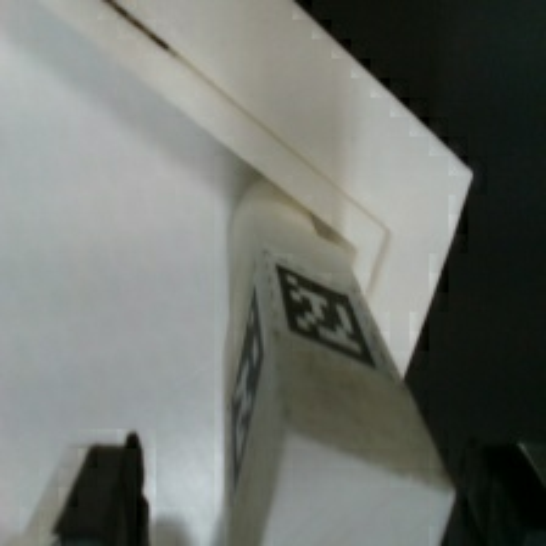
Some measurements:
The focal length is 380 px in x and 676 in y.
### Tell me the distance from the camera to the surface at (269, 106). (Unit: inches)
4.3 inches

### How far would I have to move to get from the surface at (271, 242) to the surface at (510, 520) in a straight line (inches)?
2.4 inches

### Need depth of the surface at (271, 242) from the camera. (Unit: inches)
3.9 inches

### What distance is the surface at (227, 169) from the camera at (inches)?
5.4 inches

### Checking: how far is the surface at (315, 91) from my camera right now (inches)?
4.3 inches

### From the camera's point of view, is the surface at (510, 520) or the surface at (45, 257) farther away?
the surface at (45, 257)

